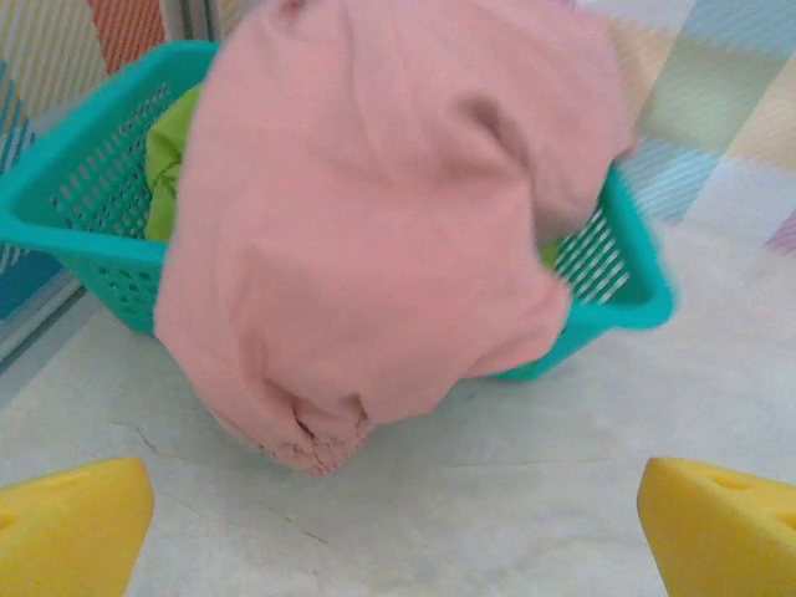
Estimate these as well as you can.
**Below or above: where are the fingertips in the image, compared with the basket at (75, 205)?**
below

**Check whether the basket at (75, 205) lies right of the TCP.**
no

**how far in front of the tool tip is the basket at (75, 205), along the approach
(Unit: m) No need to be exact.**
0.20 meters

